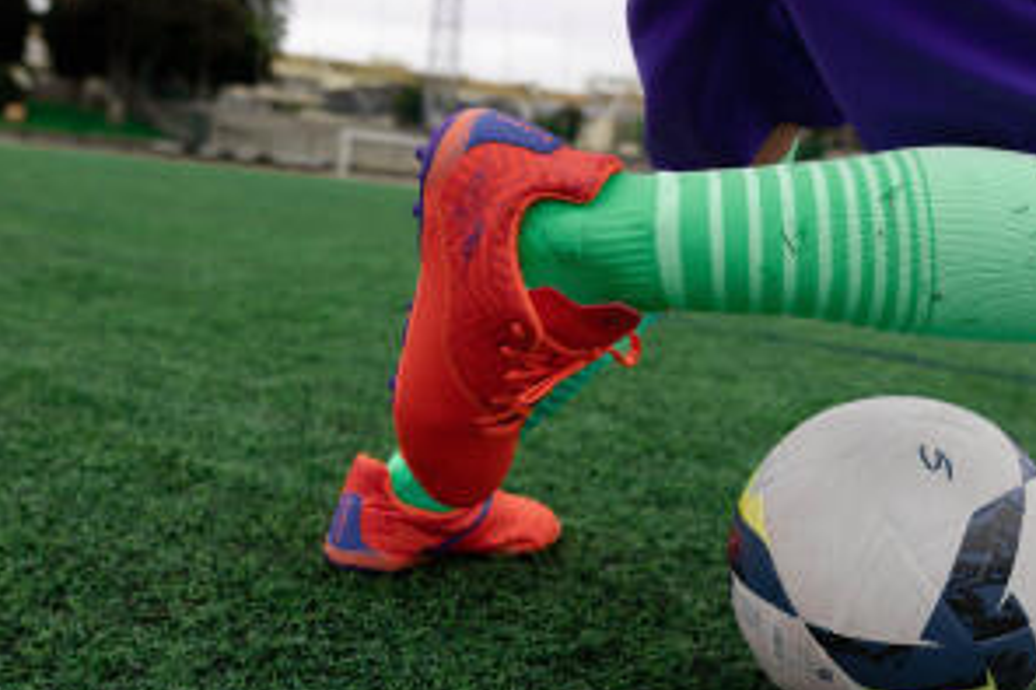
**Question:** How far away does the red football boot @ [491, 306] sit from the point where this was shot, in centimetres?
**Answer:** 82.3 cm

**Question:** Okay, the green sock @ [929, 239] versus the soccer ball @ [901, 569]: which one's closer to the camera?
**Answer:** the green sock

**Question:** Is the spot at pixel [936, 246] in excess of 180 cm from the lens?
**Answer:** no

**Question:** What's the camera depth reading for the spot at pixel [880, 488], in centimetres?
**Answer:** 89.5 cm

